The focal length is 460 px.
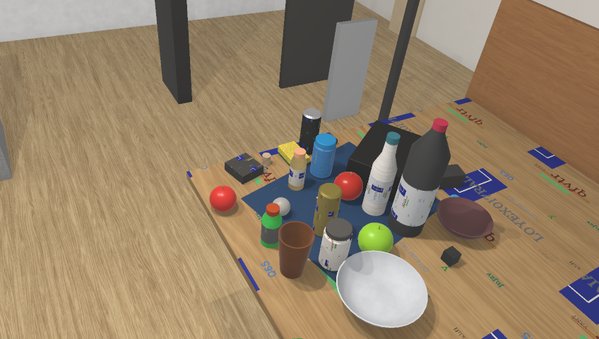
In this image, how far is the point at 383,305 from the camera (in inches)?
37.77

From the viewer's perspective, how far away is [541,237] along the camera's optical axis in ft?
3.849

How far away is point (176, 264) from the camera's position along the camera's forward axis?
1.973 metres

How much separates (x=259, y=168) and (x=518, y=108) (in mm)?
924

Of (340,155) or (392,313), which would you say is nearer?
(392,313)

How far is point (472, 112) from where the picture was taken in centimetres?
163.2

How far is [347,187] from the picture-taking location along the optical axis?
1.159 metres

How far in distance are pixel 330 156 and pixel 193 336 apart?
0.967 meters

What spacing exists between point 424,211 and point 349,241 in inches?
8.68

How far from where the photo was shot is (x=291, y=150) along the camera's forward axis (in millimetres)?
1302

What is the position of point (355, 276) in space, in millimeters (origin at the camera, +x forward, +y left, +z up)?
(999, -123, -233)

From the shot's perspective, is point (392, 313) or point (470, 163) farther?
point (470, 163)

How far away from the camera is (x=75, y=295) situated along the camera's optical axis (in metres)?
1.808

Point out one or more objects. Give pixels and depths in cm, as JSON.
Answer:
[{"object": "cube", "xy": [451, 256], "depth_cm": 105.1}, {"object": "jar", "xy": [335, 244], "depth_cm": 95.9}, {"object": "bottle", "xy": [270, 226], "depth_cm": 100.8}]

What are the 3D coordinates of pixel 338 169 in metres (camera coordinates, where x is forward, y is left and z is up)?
(1.304, -0.112, 0.001)

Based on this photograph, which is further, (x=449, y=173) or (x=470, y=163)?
(x=470, y=163)

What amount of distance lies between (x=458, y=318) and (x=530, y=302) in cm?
18.5

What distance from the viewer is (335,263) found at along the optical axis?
99.7 cm
